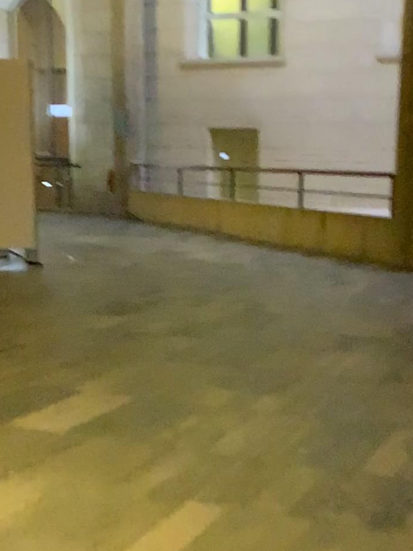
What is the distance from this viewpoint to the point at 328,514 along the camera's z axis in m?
2.76

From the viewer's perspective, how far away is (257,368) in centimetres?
458

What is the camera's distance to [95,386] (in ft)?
14.0

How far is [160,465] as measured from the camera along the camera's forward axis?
10.5 feet

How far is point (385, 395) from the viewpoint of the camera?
4077 mm

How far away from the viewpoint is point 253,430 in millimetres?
3589

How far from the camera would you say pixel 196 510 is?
9.14 feet

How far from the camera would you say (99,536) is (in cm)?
259
